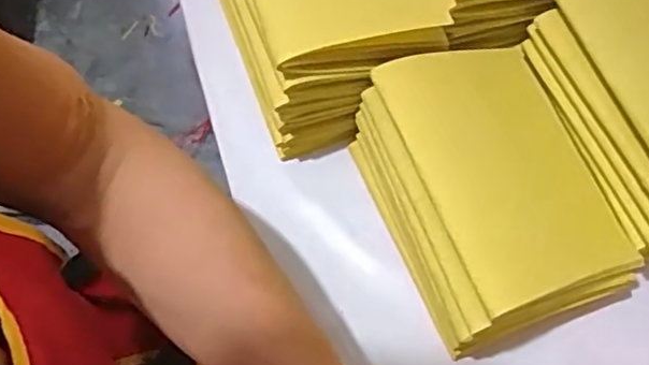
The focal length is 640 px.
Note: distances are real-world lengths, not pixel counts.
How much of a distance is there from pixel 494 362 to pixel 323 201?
0.508 feet

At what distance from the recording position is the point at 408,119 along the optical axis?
37.6cm

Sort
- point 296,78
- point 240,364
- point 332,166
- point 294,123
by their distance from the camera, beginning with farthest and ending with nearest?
1. point 332,166
2. point 294,123
3. point 296,78
4. point 240,364

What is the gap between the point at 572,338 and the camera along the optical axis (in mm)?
403

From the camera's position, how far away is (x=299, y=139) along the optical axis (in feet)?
1.424

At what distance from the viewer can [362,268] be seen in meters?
0.428

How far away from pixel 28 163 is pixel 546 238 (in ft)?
0.882

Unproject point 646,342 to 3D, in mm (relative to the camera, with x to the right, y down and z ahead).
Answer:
(211, 106, 401)

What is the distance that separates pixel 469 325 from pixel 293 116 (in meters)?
0.165

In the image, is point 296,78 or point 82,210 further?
point 296,78

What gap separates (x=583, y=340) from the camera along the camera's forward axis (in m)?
0.403

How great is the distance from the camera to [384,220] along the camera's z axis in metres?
0.436

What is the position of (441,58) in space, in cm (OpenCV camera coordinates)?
(7.3, -7.7, 38.9)

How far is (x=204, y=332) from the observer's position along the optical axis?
0.305 meters

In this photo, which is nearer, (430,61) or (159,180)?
(159,180)

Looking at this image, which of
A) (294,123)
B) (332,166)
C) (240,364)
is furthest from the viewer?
(332,166)

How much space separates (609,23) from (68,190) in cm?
33.2

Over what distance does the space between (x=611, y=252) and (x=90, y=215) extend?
0.903ft

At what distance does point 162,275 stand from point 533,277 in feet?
0.622

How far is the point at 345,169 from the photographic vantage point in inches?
17.72

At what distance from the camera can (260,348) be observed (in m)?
0.289

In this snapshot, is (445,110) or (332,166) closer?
(445,110)

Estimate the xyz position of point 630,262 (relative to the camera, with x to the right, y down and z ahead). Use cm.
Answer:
(17.8, 4.7, 35.6)
